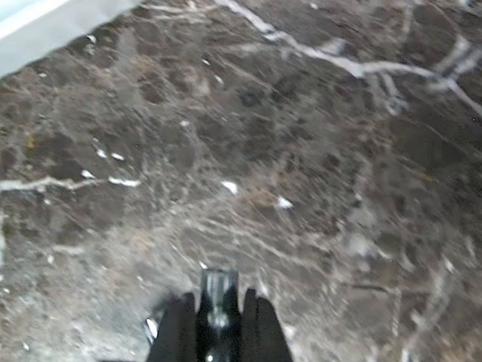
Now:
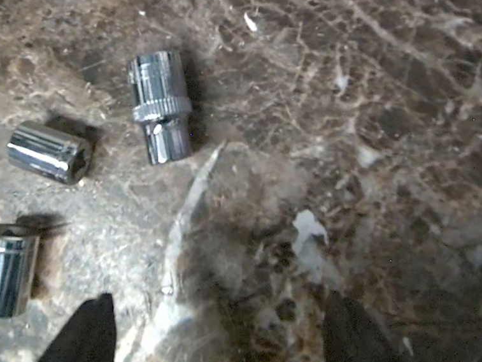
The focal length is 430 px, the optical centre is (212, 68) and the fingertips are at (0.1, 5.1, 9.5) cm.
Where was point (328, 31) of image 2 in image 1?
[250, 260]
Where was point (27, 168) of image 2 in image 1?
out of view
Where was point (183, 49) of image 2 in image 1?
[170, 295]
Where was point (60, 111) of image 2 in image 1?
[105, 358]
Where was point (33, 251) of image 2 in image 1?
out of view
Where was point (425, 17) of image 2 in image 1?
[299, 238]
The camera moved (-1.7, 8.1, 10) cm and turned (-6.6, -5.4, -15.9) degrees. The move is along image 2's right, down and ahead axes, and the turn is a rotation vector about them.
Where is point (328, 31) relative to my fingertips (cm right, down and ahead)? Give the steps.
In image 1: (250, 260)
Lens distortion: small, but non-square pixels can throw off triangulation
Depth ≈ 12.8 cm
Right of the camera = (x − centre x) × depth ÷ focal length = (328 − 212) × 12.8 ÷ 430 = 3.5 cm
Down from the camera = (y − centre y) × depth ÷ focal length = (31 − 68) × 12.8 ÷ 430 = -1.1 cm
Offset = (right, down, depth) − fingertips = (3.5, -1.1, 12.8) − (0.1, 5.1, 9.5) = (3.4, -6.2, 3.3) cm
If I closed now, would that point be between the fingertips? no
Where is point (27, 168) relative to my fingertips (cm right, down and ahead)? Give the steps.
In image 1: out of view, so can't triangulate
Depth ≈ 12.7 cm
Right of the camera ≈ -5.5 cm
Down from the camera ≈ 2.7 cm
Offset = (right, down, depth) − fingertips = (-5.5, 2.7, 12.7) − (0.1, 5.1, 9.5) = (-5.6, -2.4, 3.2) cm
If I closed now, would that point be between the fingertips? no
